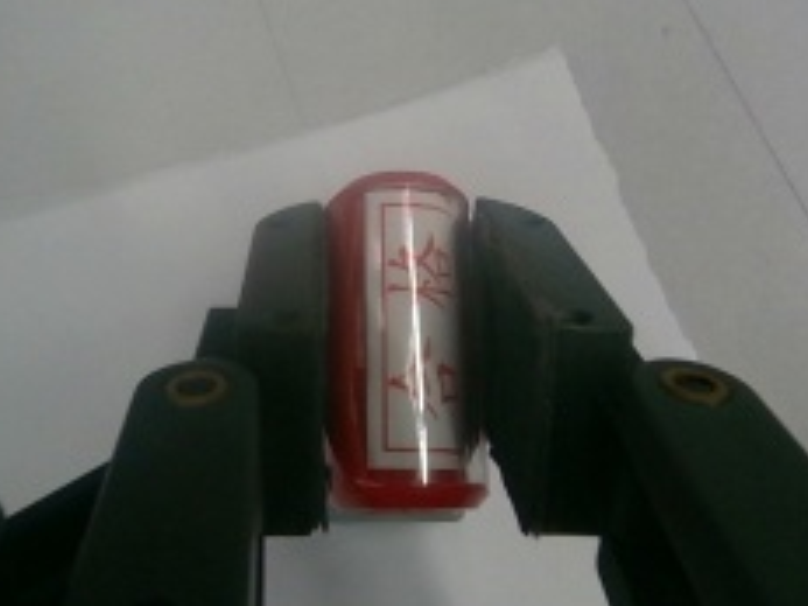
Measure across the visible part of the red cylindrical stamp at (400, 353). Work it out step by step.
True size ≈ 4.1 cm
Endpoints: (390, 172), (410, 512)
Apparent size = √((410 - 390)² + (512 - 172)²) = 341 px
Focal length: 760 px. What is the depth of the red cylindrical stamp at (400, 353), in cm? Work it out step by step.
Depth = focal length × true size / apparent size = 760 × 4.1 / 341 = 9.1 cm
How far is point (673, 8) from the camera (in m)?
0.169
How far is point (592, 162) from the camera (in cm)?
15.5
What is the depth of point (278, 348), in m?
0.076
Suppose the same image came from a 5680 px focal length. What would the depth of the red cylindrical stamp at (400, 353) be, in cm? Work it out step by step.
Depth = focal length × true size / apparent size = 5680 × 4.1 / 341 = 68.3 cm
